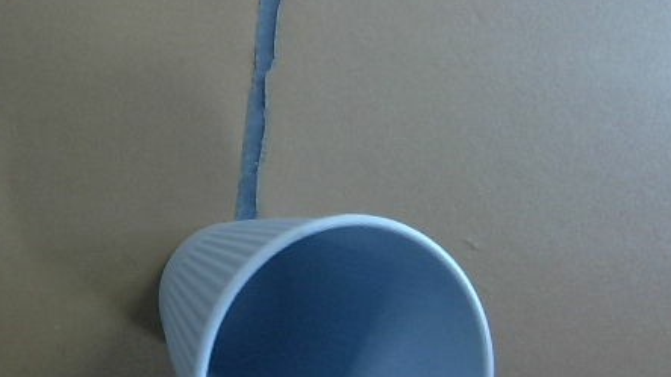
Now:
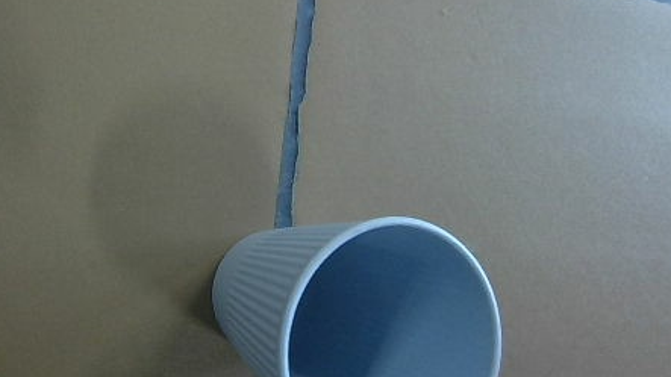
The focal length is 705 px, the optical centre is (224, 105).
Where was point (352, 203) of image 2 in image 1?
[329, 189]
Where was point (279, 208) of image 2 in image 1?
[241, 195]
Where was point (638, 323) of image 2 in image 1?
out of view
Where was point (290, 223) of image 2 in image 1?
[253, 213]
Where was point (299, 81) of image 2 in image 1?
[266, 44]
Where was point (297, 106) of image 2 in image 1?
[264, 75]
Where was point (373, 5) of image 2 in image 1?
out of view
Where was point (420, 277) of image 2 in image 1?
[396, 286]
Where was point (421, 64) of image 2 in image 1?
[417, 24]
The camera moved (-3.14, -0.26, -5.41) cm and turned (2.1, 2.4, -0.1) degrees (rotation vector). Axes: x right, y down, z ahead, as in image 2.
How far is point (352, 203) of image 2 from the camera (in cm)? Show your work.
Match in image 1: (329, 189)
Lens distortion: small
Without the rotation = (329, 189) rotated by (-2.1, -2.4, 0.1) degrees = (299, 215)
Disparity in x = 299 − 352 = -53 px
Pixels from centre = 299 − 224 = 75 px
Depth = (focal length × move right − pixels from centre × move ahead) ÷ disparity = (705 × (-3.14) − 75 × (-5.41)) ÷ (-53) = (-2213.7 − (-405.75)) ÷ (-53) = -1807.95 ÷ (-53) = 34.1 cm
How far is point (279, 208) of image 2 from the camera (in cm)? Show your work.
Match in image 1: (241, 195)
Lens distortion: small
Without the rotation = (241, 195) rotated by (-2.1, -2.4, 0.1) degrees = (211, 221)
Disparity in x = 211 − 279 = -68 px
Pixels from centre = 211 − 224 = -13 px
Depth = (focal length × move right − pixels from centre × move ahead) ÷ disparity = (705 × (-3.14) − (-13) × (-5.41)) ÷ (-68) = (-2213.7 − 70.33) ÷ (-68) = -2284.03 ÷ (-68) = 33.6 cm
